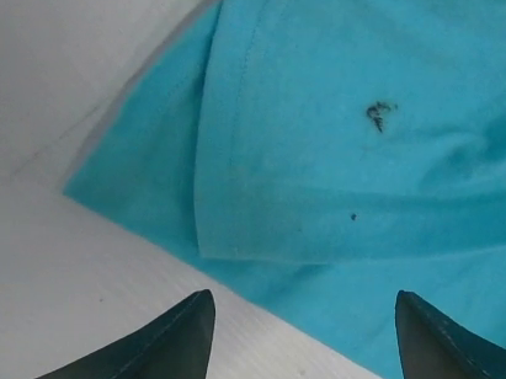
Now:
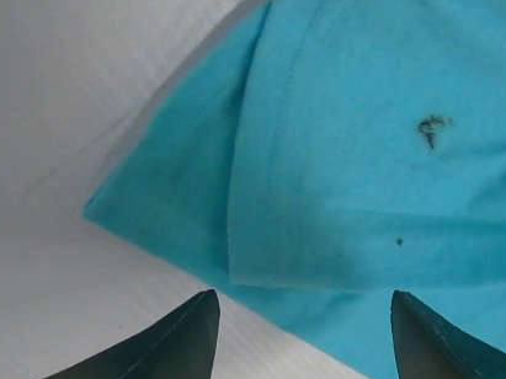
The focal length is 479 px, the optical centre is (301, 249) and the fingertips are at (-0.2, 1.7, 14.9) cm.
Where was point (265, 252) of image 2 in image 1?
[230, 227]
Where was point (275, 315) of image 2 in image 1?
[243, 289]
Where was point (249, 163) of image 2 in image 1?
[212, 145]
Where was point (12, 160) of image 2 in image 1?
[1, 145]
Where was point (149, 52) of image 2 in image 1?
[120, 46]
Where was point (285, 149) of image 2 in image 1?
[244, 133]
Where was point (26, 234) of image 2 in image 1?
[13, 212]
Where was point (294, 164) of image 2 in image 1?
[254, 147]
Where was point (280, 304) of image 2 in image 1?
[247, 277]
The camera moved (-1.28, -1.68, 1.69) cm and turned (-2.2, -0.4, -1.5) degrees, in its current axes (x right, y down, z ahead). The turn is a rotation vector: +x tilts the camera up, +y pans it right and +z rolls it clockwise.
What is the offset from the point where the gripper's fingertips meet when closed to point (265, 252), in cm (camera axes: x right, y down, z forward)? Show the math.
In image 1: (230, 227)
Lens distortion: small
Corrected for the turn = (230, 227) rotated by (2.2, 0.4, 1.5) degrees = (234, 207)
Shift in y = 207 − 252 = -45 px
Pixels from centre = 207 − 249 = -42 px
Depth = (focal length × move down − pixels from centre × move ahead) ÷ shift = (479 × (-1.68) − (-42) × 1.69) ÷ (-45) = (-804.72 − (-70.98)) ÷ (-45) = -733.74 ÷ (-45) = 16.3 cm
Right of the camera = (x − centre x) × depth ÷ focal length = (265 − 301) × 16.3 ÷ 479 = -1.2 cm
Down from the camera = (y − centre y) × depth ÷ focal length = (252 − 249) × 16.3 ÷ 479 = 0.1 cm
Offset = (right, down, depth) − fingertips = (-1.2, 0.1, 16.3) − (-0.2, 1.7, 14.9) = (-1.0, -1.6, 1.4) cm
Between the fingers? no
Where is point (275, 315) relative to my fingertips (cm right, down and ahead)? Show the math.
In image 1: (243, 289)
Lens distortion: small
Corrected for the turn = (243, 289) rotated by (2.2, 0.4, 1.5) degrees = (246, 269)
Shift in y = 269 − 315 = -46 px
Pixels from centre = 269 − 249 = 20 px
Depth = (focal length × move down − pixels from centre × move ahead) ÷ shift = (479 × (-1.68) − 20 × 1.69) ÷ (-46) = (-804.72 − 33.8) ÷ (-46) = -838.52 ÷ (-46) = 18.2 cm
Right of the camera = (x − centre x) × depth ÷ focal length = (275 − 301) × 18.2 ÷ 479 = -1.0 cm
Down from the camera = (y − centre y) × depth ÷ focal length = (315 − 249) × 18.2 ÷ 479 = 2.5 cm
Offset = (right, down, depth) − fingertips = (-1.0, 2.5, 18.2) − (-0.2, 1.7, 14.9) = (-0.8, 0.8, 3.3) cm
Between the fingers? no
